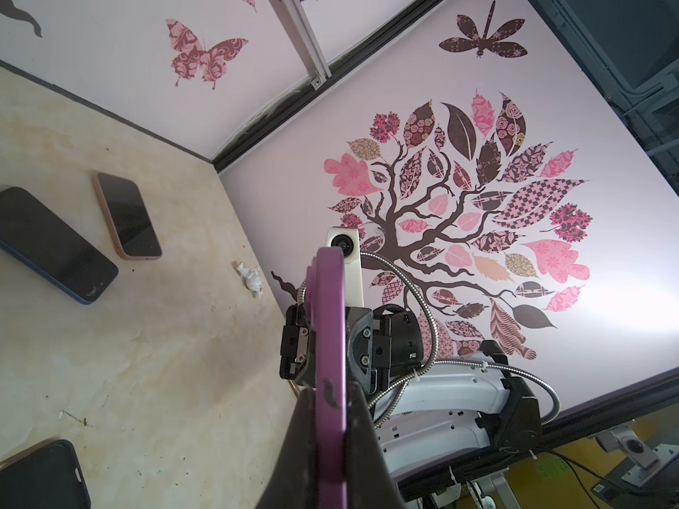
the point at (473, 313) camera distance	745 mm
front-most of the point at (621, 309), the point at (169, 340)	the point at (169, 340)
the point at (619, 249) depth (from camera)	676 mm
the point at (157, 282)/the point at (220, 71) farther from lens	the point at (220, 71)
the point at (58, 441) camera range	262 mm
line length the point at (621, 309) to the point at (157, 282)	963 mm
